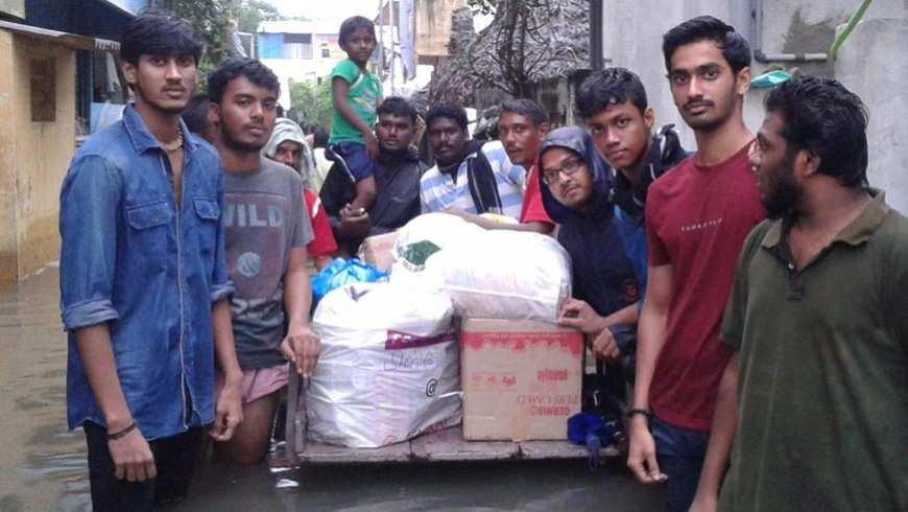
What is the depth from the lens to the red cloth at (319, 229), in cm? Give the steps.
Edge pixels: (311, 190), (317, 262)
Real span across the line of sight ≈ 34.6 cm
Span in pixels = √((317 − 311)² + (262 − 190)²) = 72 px
Focal length ≈ 1070 px
Depth = focal length × real span / span in pixels = 1070 × 34.6 / 72 = 514.2 cm
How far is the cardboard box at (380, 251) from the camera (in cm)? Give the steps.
Edge pixels: (387, 232), (387, 271)
Real span across the line of sight ≈ 19.2 cm
Span in pixels = 271 − 232 = 39 px
Depth = focal length × real span / span in pixels = 1070 × 19.2 / 39 = 526.8 cm
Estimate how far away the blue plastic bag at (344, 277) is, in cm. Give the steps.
Edge pixels: (312, 301), (387, 272)
Real span across the line of sight ≈ 35.7 cm
Span in pixels = √((387 − 312)² + (301 − 272)²) = 80 px
Depth = focal length × real span / span in pixels = 1070 × 35.7 / 80 = 477.5 cm
